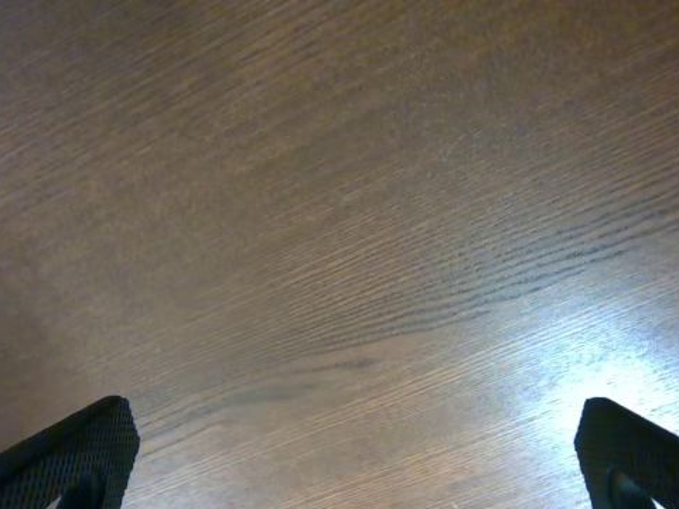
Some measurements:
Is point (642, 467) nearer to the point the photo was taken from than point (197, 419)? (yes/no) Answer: Yes
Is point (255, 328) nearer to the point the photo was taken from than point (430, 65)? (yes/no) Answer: No
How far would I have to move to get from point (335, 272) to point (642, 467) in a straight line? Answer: 203 mm
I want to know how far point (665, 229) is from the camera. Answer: 247 mm
